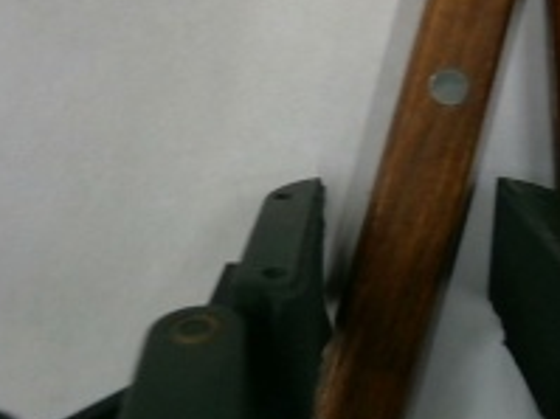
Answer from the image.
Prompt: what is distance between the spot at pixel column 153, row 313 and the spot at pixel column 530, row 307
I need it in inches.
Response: ~2.7 inches.

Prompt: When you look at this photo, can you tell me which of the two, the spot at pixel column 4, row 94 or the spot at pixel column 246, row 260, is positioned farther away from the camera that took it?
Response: The spot at pixel column 4, row 94.

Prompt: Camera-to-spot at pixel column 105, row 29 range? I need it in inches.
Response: ~4.5 inches.

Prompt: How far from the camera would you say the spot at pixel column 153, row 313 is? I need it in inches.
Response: ~4.6 inches.

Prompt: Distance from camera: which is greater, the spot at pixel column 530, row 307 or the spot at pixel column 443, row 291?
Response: The spot at pixel column 443, row 291.

